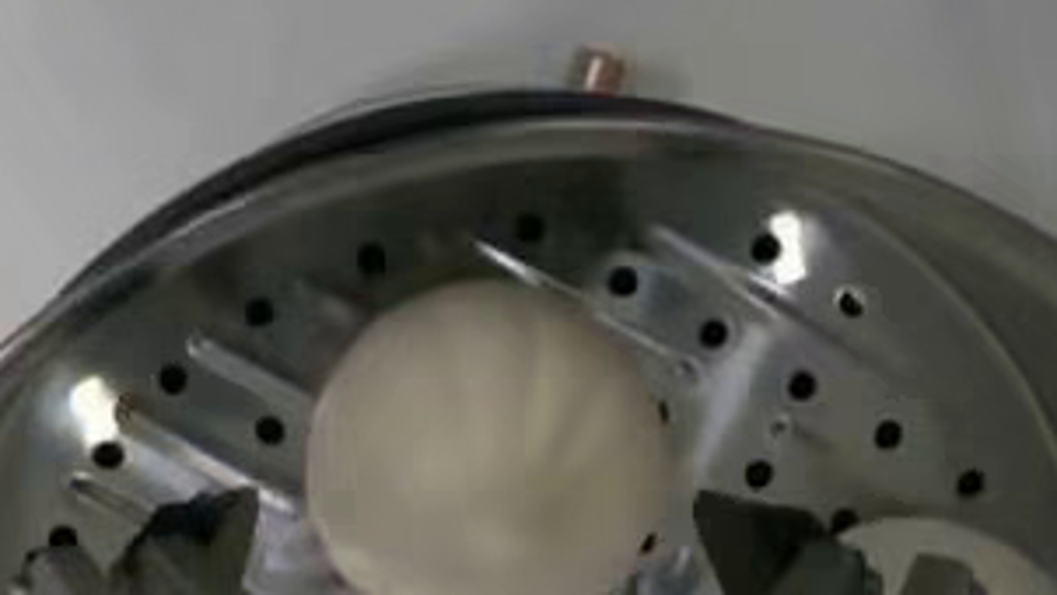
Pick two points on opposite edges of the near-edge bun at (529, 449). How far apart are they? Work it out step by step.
Real size: about 7.6 cm
Endpoints: (306, 449), (673, 449)
Apparent size = 673 - 306 = 367 px
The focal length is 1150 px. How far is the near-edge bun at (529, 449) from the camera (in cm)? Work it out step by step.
Depth = focal length * real size / apparent size = 1150 * 7.6 / 367 = 23.8 cm
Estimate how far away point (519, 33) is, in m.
0.399
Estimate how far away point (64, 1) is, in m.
0.387
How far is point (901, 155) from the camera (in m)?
0.414
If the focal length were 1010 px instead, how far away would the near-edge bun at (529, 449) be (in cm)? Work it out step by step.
Depth = focal length * real size / apparent size = 1010 * 7.6 / 367 = 20.9 cm
